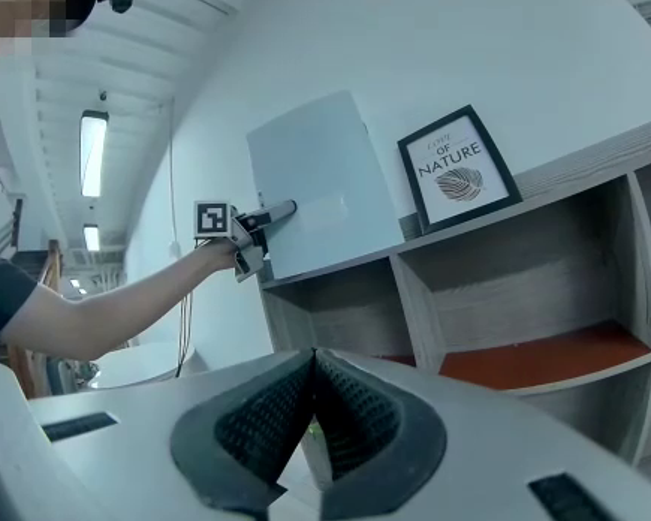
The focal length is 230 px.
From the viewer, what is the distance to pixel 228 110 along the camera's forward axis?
784mm

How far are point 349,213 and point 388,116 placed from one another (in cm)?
23.9

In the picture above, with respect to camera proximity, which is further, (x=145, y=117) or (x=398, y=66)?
(x=145, y=117)

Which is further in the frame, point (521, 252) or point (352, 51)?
point (352, 51)

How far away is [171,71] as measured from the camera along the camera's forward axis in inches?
43.05

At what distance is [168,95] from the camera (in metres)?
1.277

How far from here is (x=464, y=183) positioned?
30.4 cm

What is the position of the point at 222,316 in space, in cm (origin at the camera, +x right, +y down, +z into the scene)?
(-43.9, 24.5, 90.9)

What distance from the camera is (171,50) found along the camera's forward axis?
94.3cm

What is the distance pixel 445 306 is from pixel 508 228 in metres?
0.171

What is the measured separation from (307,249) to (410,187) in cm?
21.1

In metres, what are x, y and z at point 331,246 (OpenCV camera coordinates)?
(0.010, -0.025, 0.390)

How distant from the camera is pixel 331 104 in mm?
382

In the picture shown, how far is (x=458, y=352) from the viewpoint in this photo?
0.367 m

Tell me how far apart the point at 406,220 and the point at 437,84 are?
0.914 ft

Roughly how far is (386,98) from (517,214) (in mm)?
365

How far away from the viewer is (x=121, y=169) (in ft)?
6.008

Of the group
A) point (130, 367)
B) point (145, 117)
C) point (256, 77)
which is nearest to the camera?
point (256, 77)

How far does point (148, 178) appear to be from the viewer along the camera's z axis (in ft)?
5.678

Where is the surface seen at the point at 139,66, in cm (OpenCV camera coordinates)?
(-127.6, -130.2, 94.4)

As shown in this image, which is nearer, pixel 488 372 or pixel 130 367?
pixel 488 372

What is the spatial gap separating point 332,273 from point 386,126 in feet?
1.131

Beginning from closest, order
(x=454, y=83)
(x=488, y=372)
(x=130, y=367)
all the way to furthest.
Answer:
(x=488, y=372) < (x=454, y=83) < (x=130, y=367)
